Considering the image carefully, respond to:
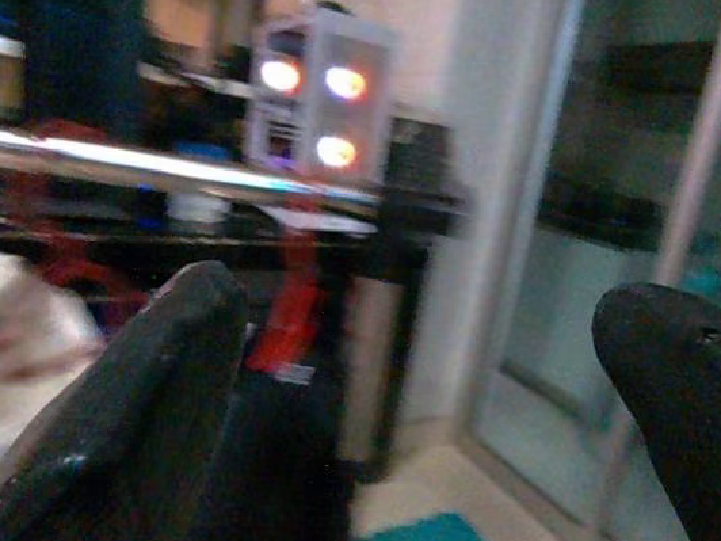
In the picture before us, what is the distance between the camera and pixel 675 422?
3.01 inches

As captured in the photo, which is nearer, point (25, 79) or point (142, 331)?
point (142, 331)

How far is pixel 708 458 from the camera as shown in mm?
70

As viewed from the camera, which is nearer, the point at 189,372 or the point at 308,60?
the point at 189,372

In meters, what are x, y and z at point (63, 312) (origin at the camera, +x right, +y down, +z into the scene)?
(-0.252, 0.036, 0.479)

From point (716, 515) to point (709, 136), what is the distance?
3.791 ft

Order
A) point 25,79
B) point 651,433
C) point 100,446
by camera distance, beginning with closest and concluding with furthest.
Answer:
point 100,446
point 651,433
point 25,79

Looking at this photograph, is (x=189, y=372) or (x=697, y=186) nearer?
(x=189, y=372)

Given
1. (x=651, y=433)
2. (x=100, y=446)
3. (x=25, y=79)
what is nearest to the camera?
(x=100, y=446)

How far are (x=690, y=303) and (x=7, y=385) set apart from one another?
472mm

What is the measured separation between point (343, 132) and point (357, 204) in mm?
830

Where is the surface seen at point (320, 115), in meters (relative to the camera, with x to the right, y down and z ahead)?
(-0.076, -0.302, 1.066)

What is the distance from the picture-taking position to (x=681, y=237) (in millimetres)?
1033

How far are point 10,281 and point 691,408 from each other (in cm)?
47.7

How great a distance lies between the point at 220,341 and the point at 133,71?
98.0 cm

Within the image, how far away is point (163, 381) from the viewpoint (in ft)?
0.22

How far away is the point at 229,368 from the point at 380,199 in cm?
21.8

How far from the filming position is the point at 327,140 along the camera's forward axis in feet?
3.56

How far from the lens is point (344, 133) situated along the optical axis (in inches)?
43.16

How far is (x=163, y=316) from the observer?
0.08 metres

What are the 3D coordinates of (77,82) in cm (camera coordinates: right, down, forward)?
(-46.4, -31.0, 91.3)

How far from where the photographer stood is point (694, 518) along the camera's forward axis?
74 millimetres

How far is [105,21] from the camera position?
0.91 meters
